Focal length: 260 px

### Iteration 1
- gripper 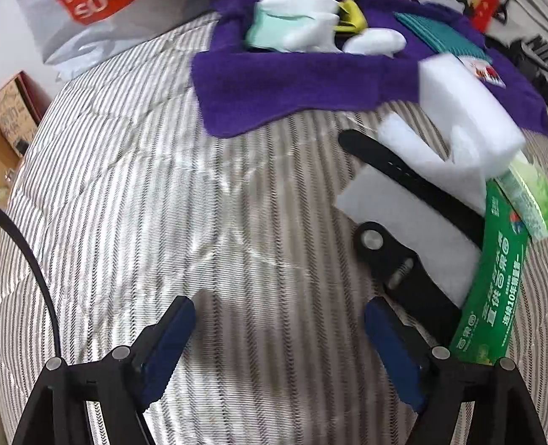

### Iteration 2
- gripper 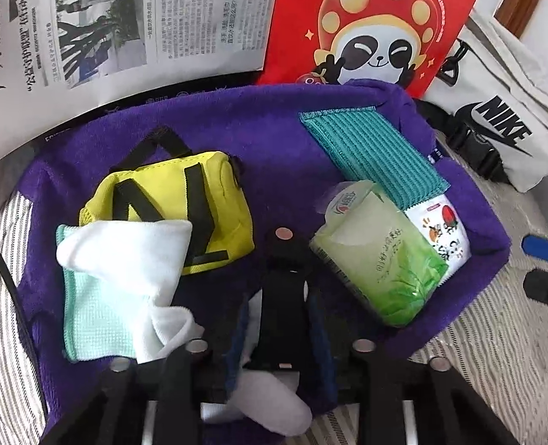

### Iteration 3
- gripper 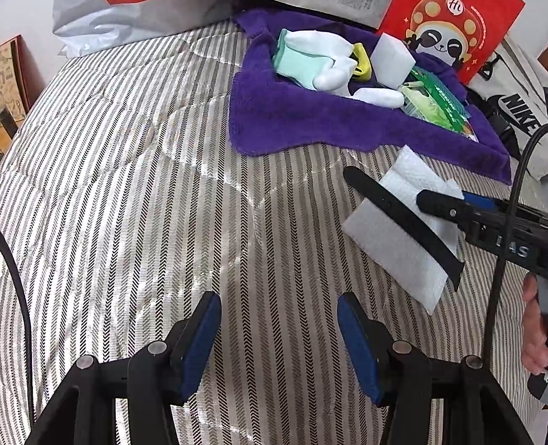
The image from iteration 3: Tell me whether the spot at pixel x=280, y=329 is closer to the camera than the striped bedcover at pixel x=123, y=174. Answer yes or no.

yes

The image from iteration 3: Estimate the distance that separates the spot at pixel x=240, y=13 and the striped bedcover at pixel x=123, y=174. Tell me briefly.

Roughly 0.247 metres.

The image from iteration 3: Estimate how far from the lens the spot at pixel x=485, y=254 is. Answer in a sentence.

The depth is 0.193 metres.

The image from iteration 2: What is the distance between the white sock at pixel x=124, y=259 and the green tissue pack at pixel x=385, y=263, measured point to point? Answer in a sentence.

It comes to 0.129 metres.

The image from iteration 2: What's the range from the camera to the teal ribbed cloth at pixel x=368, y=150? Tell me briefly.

About 0.194 metres.

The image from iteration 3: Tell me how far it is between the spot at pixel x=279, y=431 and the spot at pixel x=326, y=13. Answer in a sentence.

They're about 0.443 metres apart.

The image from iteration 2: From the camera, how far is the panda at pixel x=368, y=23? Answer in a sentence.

The panda at pixel x=368, y=23 sits about 0.168 metres away.

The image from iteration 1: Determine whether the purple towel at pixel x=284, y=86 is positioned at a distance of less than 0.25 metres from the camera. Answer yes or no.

yes

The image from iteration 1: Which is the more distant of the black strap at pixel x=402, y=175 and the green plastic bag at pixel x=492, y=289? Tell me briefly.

the black strap

